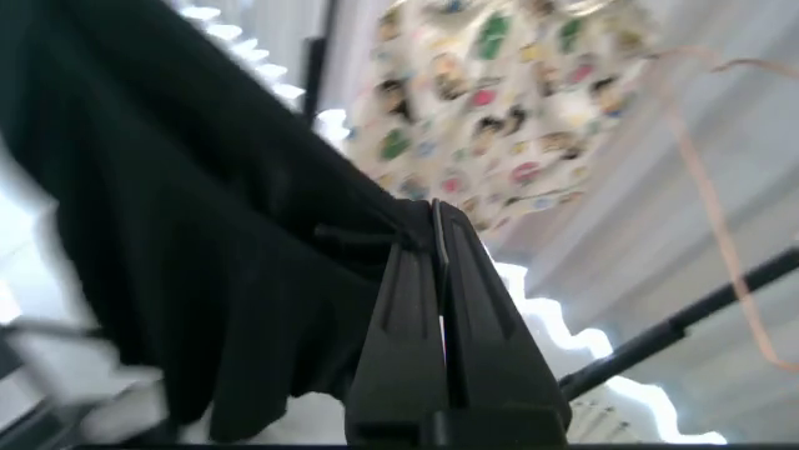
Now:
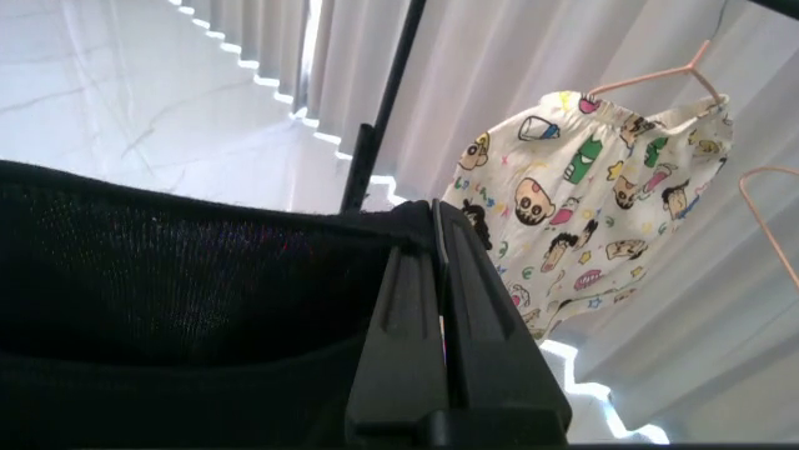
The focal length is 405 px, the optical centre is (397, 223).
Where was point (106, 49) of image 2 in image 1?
out of view
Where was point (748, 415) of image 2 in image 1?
[667, 308]
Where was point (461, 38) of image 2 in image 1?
out of view
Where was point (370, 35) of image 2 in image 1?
out of view
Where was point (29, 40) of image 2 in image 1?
out of view
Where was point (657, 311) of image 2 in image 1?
[594, 225]
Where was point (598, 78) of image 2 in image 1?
out of view
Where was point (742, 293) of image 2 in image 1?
[663, 200]
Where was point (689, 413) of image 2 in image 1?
[622, 313]
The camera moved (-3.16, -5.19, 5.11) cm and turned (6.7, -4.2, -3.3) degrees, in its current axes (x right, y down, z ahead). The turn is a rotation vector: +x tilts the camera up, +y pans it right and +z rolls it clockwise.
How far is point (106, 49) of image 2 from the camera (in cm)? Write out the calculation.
Match in image 1: out of view, so can't triangulate
Depth by eye ≈ 186.1 cm
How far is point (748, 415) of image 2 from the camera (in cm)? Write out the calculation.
Match in image 1: (667, 308)
Lens distortion: too large to triangulate
Depth by eye ≈ 86.3 cm
